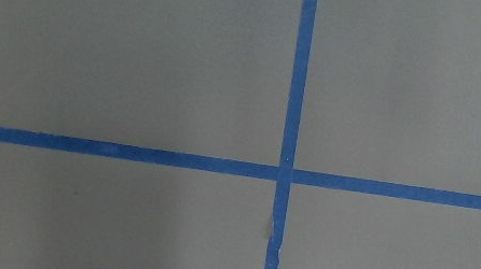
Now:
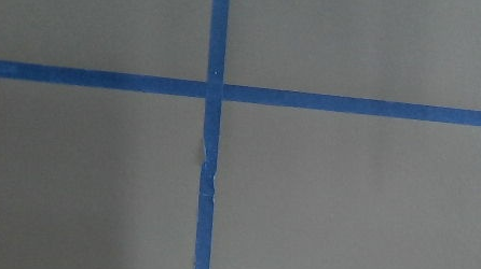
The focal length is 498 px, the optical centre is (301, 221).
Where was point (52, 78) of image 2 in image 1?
[146, 158]
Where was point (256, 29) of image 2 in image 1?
[324, 123]
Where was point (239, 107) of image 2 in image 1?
[306, 189]
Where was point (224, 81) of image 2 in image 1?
[294, 166]
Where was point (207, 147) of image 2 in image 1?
[275, 224]
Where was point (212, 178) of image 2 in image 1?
[278, 250]
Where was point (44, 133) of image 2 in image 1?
[135, 206]
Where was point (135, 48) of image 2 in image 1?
[219, 136]
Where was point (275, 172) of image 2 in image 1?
[333, 248]
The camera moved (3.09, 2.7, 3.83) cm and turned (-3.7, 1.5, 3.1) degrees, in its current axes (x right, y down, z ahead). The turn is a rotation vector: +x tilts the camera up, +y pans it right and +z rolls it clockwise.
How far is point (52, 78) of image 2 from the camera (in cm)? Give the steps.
Same point in image 1: (146, 158)
Lens distortion: small
Corrected for the turn = (146, 158) rotated by (3.7, -1.5, -3.1) degrees = (126, 133)
Disparity in x = 126 − 52 = 74 px
Pixels from centre = 126 − 301 = -175 px
Depth = (focal length × move right − pixels from centre × move ahead) ÷ disparity = (498 × 3.09 − (-175) × 3.83) ÷ 74 = (1538.82 − (-670.25)) ÷ 74 = 2209.07 ÷ 74 = 29.9 cm
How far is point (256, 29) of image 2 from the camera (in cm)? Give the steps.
Same point in image 1: (324, 123)
Lens distortion: small
Corrected for the turn = (324, 123) rotated by (3.7, -1.5, -3.1) degrees = (305, 88)
Disparity in y = 88 − 29 = 59 px
Pixels from centre = 88 − 221 = -133 px
Depth = (focal length × move down − pixels from centre × move ahead) ÷ disparity = (498 × 2.7 − (-133) × 3.83) ÷ 59 = (1344.6 − (-509.39)) ÷ 59 = 1853.99 ÷ 59 = 31.4 cm
